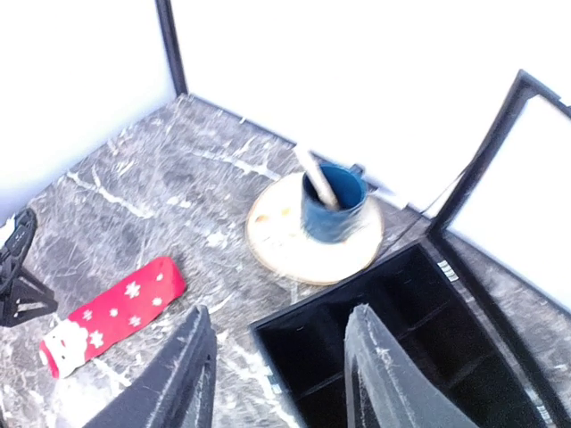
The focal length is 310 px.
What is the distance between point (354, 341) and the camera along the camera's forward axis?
69 millimetres

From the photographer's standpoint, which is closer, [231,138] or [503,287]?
[503,287]

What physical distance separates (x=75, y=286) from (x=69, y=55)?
0.470m

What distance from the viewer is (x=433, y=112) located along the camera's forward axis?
0.375 metres

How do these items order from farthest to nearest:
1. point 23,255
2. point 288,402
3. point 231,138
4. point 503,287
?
point 231,138
point 503,287
point 23,255
point 288,402

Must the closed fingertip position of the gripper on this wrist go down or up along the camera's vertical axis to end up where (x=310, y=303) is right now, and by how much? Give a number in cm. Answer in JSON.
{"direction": "down", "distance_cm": 6.7}

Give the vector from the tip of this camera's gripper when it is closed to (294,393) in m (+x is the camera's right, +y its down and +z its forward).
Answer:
(0.019, 0.168, 0.219)

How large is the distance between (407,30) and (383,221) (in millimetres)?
293

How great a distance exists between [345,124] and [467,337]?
380 millimetres

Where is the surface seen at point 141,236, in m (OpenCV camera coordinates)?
(-0.219, 0.035, 0.464)

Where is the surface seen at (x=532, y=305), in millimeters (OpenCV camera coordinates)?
(421, 149, 366)

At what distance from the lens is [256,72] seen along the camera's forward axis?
55.7 cm

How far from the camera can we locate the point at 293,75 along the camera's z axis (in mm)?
505

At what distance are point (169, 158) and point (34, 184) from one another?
0.355m

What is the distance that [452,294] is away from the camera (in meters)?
0.320

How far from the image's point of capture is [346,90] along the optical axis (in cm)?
45.1

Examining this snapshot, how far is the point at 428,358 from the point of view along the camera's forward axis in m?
0.299

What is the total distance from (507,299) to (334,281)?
0.295 meters

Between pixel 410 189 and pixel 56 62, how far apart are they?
0.738 meters

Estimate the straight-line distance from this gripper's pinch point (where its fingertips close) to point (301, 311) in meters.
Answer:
0.257

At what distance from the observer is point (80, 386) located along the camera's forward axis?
1.022 feet

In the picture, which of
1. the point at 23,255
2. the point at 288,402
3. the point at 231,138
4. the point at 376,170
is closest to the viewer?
the point at 288,402

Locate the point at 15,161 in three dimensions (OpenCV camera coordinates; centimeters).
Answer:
(-56.8, -11.6, 49.2)

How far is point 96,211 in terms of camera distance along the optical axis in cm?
49.5

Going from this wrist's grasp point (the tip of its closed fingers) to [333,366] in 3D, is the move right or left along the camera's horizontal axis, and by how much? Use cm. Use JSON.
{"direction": "right", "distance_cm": 6.4}

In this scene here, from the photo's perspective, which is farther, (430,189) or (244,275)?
(430,189)
